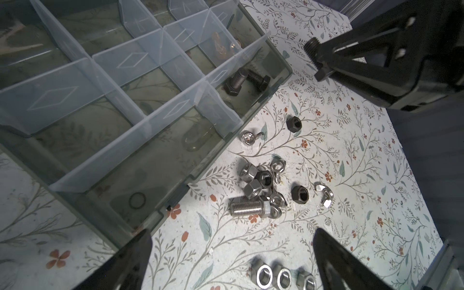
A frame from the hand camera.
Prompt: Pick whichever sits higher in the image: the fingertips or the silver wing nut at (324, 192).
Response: The silver wing nut at (324, 192) is higher in the image.

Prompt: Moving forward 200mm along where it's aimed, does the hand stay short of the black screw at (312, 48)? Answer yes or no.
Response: no

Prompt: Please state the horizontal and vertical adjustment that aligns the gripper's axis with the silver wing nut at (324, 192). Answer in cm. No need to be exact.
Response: It's 16cm to the right and 11cm down in the gripper's frame.

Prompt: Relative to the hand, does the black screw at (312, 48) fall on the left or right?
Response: Hmm, right.

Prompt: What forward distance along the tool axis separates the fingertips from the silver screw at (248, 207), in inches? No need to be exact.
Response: 3in forward.

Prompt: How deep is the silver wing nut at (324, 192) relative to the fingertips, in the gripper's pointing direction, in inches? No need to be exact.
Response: Something like 6in.

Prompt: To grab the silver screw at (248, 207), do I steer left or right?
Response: Confirmed: right.

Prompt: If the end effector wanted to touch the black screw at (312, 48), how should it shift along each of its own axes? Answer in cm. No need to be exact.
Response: The hand-frame displacement from the fingertips to the black screw at (312, 48) is 8cm to the right, 9cm up and 12cm forward.

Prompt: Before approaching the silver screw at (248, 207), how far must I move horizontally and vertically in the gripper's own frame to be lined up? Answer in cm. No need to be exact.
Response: The in-plane displacement from the gripper axis to the silver screw at (248, 207) amounts to 2cm to the right and 7cm down.

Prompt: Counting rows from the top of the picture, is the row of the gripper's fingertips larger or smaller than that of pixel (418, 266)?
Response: The row number is smaller for the gripper's fingertips.

